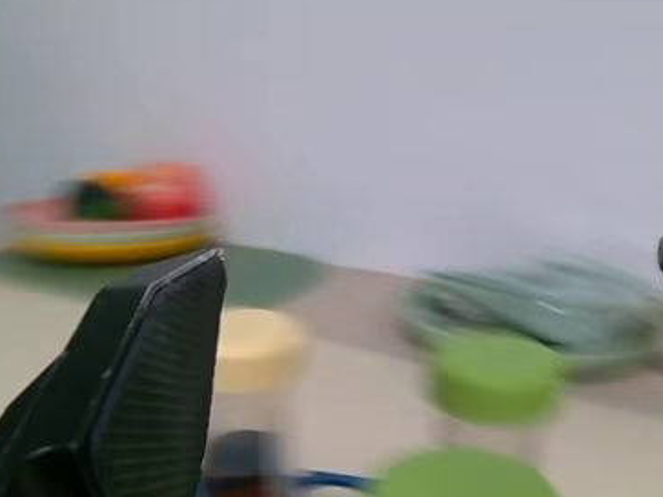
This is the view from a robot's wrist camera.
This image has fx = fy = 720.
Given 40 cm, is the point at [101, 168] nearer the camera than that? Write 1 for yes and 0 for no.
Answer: 0
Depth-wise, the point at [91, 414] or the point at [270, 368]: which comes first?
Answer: The point at [91, 414]
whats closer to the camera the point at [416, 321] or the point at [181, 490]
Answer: The point at [181, 490]
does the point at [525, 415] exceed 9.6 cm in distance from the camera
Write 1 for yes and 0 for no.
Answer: 1
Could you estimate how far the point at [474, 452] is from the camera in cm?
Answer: 14 cm
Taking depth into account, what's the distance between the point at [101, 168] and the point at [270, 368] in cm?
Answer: 73 cm
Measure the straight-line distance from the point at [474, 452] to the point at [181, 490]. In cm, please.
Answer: 7 cm
